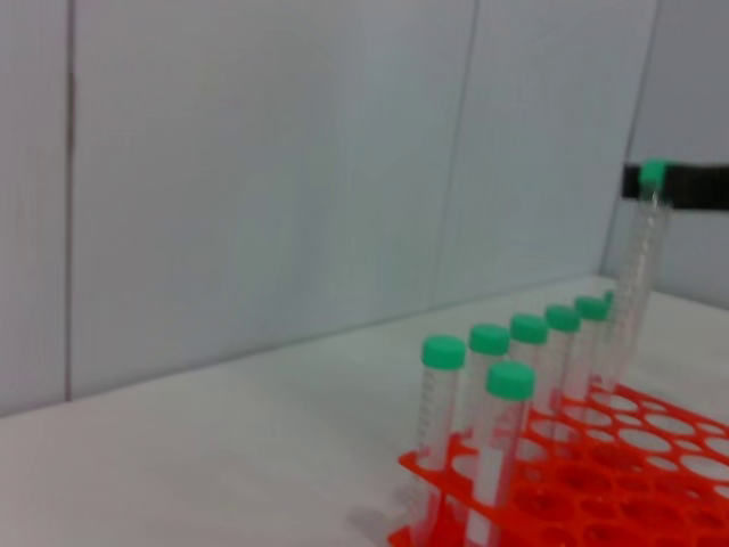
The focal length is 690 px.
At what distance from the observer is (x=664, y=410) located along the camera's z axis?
45.2 cm

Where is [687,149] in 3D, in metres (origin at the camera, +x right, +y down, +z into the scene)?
(0.431, -0.165, 0.913)

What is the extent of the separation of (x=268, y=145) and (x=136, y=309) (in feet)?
0.539

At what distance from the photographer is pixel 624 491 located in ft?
1.145

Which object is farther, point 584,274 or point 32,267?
point 584,274

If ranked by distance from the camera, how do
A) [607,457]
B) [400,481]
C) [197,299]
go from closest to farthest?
1. [607,457]
2. [400,481]
3. [197,299]

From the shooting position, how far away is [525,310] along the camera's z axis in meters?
0.808

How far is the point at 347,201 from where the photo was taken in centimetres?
63.4

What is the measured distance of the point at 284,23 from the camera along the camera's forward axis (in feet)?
1.752

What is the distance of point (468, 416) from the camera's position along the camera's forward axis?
37.7cm

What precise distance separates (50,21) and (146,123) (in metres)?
0.086

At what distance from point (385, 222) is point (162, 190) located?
9.44 inches

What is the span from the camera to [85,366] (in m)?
0.508

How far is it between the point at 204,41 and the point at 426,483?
0.338 meters

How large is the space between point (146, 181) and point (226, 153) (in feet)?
0.220

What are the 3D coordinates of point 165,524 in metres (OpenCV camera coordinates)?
(-0.102, 0.133, 0.374)

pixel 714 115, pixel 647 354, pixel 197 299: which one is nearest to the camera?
pixel 197 299

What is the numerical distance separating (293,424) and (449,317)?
1.006 ft

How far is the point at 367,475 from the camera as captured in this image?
0.440 metres

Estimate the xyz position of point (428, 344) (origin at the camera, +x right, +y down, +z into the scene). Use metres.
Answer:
(0.035, 0.033, 0.333)

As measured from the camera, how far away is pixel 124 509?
1.255 feet

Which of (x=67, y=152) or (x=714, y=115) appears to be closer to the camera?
(x=67, y=152)

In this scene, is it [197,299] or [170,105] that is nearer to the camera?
[170,105]
